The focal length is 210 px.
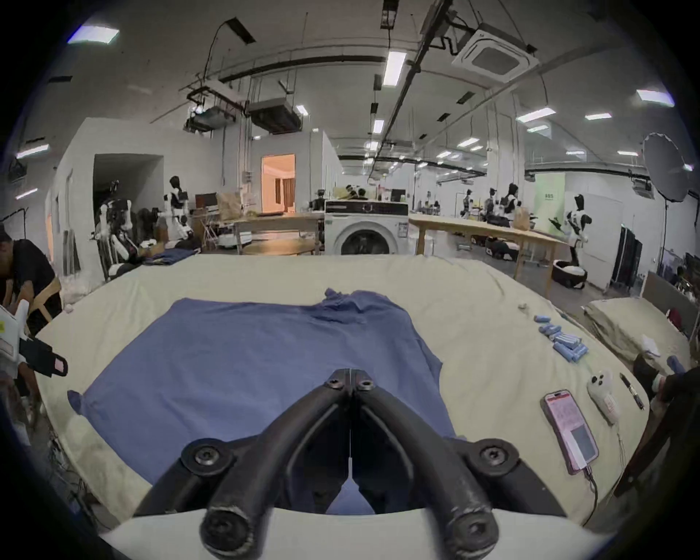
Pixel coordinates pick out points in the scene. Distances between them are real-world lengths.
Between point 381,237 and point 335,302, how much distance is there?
1.07m

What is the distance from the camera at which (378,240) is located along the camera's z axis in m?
1.45

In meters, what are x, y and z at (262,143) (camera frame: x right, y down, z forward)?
(-2.719, -4.249, 5.193)

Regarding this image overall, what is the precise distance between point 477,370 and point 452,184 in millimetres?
7937

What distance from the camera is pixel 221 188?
16.503ft

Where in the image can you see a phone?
(570, 428)

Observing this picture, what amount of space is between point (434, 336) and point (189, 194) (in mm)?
6030

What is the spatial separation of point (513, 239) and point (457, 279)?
1.14 m

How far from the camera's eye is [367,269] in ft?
2.62

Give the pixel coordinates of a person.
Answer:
[27, 272]

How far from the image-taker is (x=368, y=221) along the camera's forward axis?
53.88 inches

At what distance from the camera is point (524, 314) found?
46.5cm

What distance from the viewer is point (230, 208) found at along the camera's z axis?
55.96 inches

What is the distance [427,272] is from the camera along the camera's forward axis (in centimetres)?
78.2

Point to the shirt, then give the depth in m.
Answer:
(246, 360), 0.317 m

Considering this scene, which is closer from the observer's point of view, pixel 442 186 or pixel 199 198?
pixel 199 198

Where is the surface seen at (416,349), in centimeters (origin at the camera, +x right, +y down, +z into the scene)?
(11.5, 12.0, 33.4)

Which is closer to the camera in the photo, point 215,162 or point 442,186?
point 215,162

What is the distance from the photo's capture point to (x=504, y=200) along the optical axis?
3.15 m

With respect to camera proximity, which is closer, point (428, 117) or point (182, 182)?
point (182, 182)
